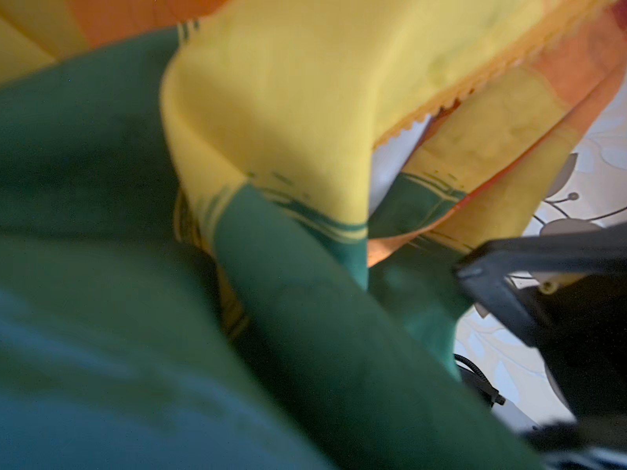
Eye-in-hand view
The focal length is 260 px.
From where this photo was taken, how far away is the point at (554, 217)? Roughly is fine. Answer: 662 millimetres.
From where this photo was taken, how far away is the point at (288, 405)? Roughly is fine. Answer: 67 millimetres.
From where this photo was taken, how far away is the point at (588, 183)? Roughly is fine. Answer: 640 millimetres.
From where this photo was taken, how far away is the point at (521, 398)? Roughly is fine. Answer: 645 millimetres.
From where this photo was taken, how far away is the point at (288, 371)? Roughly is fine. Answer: 67 millimetres.
